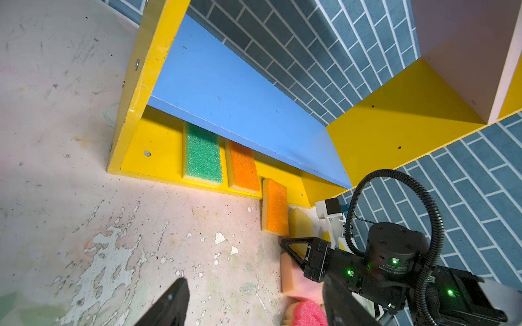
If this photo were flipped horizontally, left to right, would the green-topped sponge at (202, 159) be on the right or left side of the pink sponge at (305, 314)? right
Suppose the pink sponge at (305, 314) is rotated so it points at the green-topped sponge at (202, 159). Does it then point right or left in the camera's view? left
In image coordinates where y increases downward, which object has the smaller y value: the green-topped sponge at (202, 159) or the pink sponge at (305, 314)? the green-topped sponge
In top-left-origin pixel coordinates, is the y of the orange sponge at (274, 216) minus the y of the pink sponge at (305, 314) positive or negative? negative
